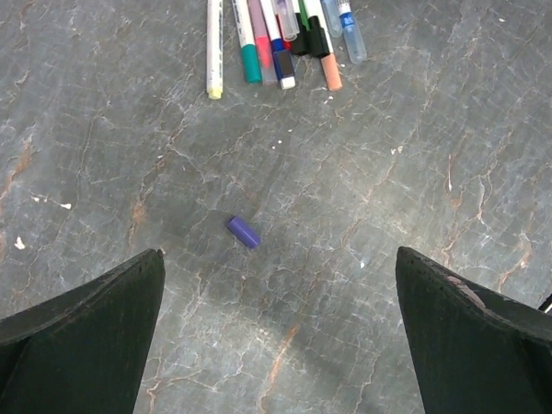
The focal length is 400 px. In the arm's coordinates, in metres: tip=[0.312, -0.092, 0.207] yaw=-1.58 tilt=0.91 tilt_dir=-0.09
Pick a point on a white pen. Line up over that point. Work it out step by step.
White pen: at (212, 26)
Where the gripper would land: (257, 232)
Gap right in the picture ≈ -0.037 m
Gap up in the picture ≈ 0.173 m
Picture right, in the arm's axes = (cos(yaw), sin(yaw)) = (cos(-1.58), sin(-1.58)) = (-0.009, -1.000)
Picture up, in the arm's axes = (-sin(yaw), cos(yaw)) = (1.000, -0.009)
Move = gap right × picture right + gap up × picture up = -0.037 × (-0.009, -1.000) + 0.173 × (1.000, -0.009) = (0.173, 0.035) m
New position = tip + move = (0.312, -0.092) + (0.173, 0.035) = (0.485, -0.057) m
Distance to move = √(0.173² + 0.035²) = 0.177 m
Lined up before the move (within 0.02 m)? 0.177 ≥ 0.02, so no
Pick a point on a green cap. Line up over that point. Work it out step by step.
Green cap: at (248, 51)
Where the gripper would land: (257, 232)
Gap right in the picture ≈ -0.006 m
Gap up in the picture ≈ 0.153 m
Picture right, in the arm's axes = (cos(yaw), sin(yaw)) = (cos(-1.58), sin(-1.58)) = (-0.009, -1.000)
Picture up, in the arm's axes = (-sin(yaw), cos(yaw)) = (1.000, -0.009)
Move = gap right × picture right + gap up × picture up = -0.006 × (-0.009, -1.000) + 0.153 × (1.000, -0.009) = (0.153, 0.005) m
New position = tip + move = (0.312, -0.092) + (0.153, 0.005) = (0.465, -0.087) m
Distance to move = √(0.153² + 0.005²) = 0.153 m
Lined up before the move (within 0.02 m)? 0.153 ≥ 0.02, so no
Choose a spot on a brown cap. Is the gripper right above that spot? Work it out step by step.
Brown cap: at (329, 60)
Where the gripper would land: (257, 232)
Gap right in the picture ≈ 0.064 m
Gap up in the picture ≈ 0.149 m
Picture right, in the arm's axes = (cos(yaw), sin(yaw)) = (cos(-1.58), sin(-1.58)) = (-0.009, -1.000)
Picture up, in the arm's axes = (-sin(yaw), cos(yaw)) = (1.000, -0.009)
Move = gap right × picture right + gap up × picture up = 0.064 × (-0.009, -1.000) + 0.149 × (1.000, -0.009) = (0.148, -0.065) m
New position = tip + move = (0.312, -0.092) + (0.148, -0.065) = (0.460, -0.157) m
Distance to move = √(0.148² + (-0.065)²) = 0.162 m
Lined up (within 0.02 m)? 0.162 ≥ 0.02, so no
